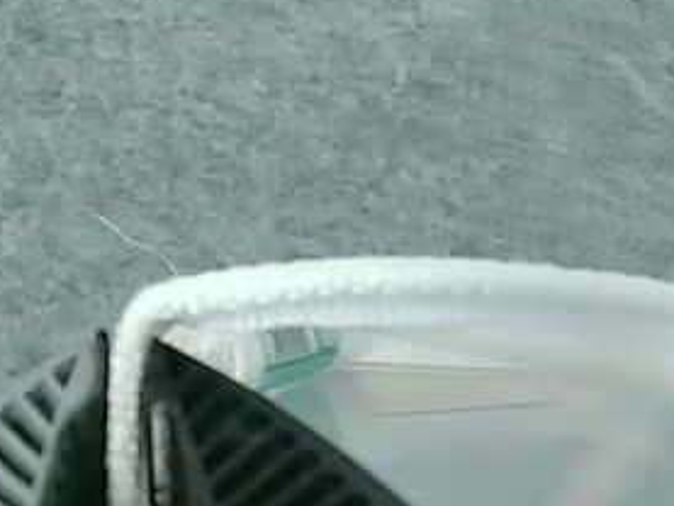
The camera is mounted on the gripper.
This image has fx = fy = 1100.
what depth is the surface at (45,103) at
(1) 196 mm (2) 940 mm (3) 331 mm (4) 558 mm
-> (3)
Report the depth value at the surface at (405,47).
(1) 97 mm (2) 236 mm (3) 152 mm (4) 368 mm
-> (4)
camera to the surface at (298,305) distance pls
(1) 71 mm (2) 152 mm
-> (2)
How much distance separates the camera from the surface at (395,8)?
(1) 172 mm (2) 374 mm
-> (2)
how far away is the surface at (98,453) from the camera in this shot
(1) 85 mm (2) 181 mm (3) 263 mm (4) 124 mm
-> (4)
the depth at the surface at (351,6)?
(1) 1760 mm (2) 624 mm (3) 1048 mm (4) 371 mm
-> (4)
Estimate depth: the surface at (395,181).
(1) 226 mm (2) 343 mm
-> (2)
